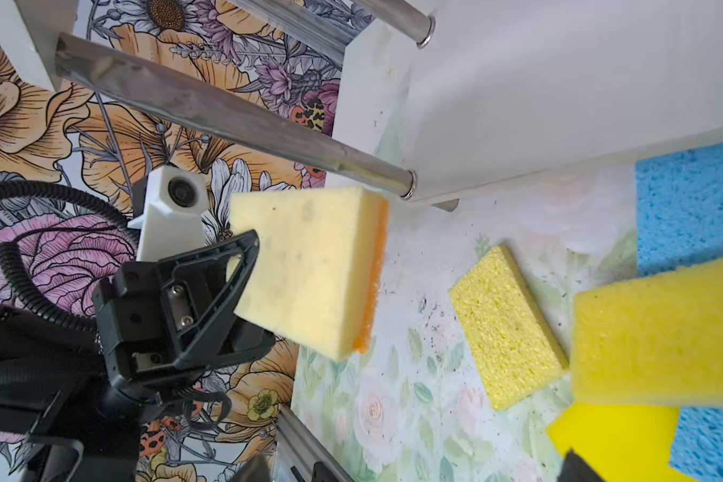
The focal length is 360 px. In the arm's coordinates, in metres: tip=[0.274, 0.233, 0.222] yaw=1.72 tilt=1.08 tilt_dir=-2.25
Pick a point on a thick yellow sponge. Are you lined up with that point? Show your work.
Thick yellow sponge: pixel (710, 333)
Spot straight below the gripper: (670, 414)
Offset right in the picture: about 0.030 m
Offset up in the picture: about 0.041 m
Picture right, in the arm's axes = (cos(yaw), sin(yaw)) = (cos(1.72), sin(1.72)) = (-0.149, 0.989)
Picture up, in the arm's axes = (-sin(yaw), cos(yaw)) = (-0.989, -0.149)
Move = offset right * picture right + offset up * picture up = 0.030 * (-0.149, 0.989) + 0.041 * (-0.989, -0.149) = (-0.045, 0.024) m
New position = tip + move = (0.274, 0.233) + (-0.045, 0.024) = (0.229, 0.257) m
Length of the move = sqrt((-0.045)^2 + 0.024^2) = 0.051 m
Lined up (within 0.02 m)? 0.051 >= 0.02, so no
